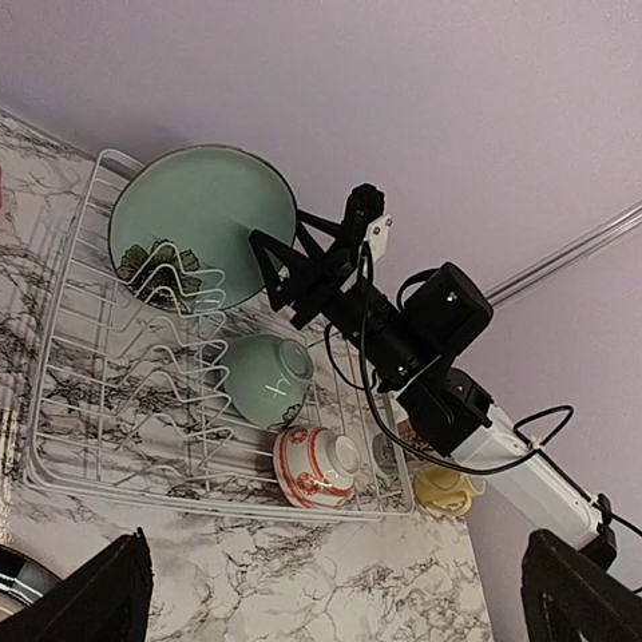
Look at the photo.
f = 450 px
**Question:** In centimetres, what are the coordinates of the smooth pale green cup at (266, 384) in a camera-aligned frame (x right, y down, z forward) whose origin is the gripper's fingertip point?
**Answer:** (-6.8, 0.4, 37.3)

